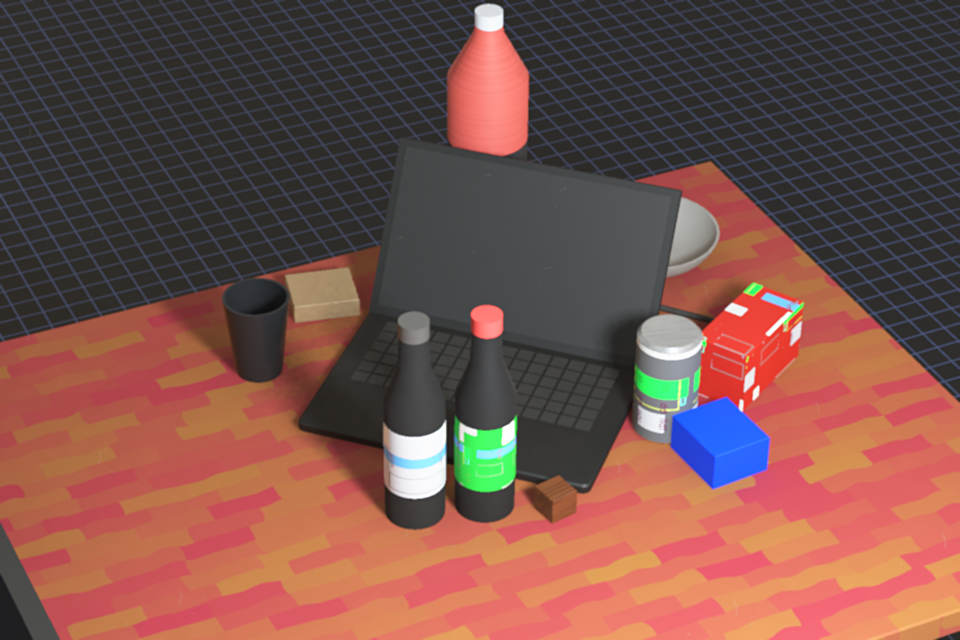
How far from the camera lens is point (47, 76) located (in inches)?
187.85

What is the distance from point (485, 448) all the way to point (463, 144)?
1.473 feet

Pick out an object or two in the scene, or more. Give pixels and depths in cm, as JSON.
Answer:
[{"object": "bottle", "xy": [485, 425], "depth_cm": 250.4}, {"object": "block", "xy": [555, 499], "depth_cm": 255.9}]

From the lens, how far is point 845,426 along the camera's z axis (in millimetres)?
2707

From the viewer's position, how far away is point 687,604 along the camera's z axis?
247.9cm

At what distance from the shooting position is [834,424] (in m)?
2.710

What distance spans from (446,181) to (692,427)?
0.404 meters

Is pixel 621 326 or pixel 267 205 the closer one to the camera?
pixel 621 326

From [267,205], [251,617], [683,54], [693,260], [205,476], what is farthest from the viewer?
[683,54]

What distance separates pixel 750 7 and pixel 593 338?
2.350 metres

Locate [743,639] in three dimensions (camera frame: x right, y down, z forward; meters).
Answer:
(0.247, 0.299, 2.440)

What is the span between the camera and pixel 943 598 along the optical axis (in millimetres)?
2490

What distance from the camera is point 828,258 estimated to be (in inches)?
169.66

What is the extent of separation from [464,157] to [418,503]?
17.53 inches

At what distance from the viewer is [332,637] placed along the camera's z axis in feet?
7.996

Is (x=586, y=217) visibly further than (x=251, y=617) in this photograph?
Yes

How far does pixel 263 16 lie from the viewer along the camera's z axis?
496.3 cm

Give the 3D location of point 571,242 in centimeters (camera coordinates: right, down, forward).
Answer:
(9.8, -8.3, 278.2)
